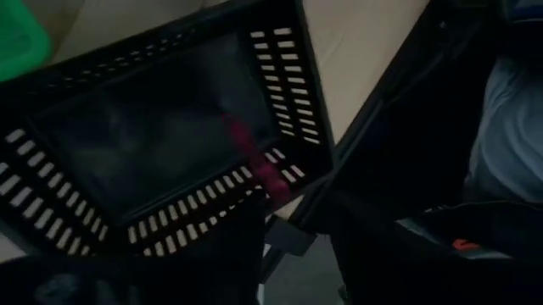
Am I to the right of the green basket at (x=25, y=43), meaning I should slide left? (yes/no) Yes
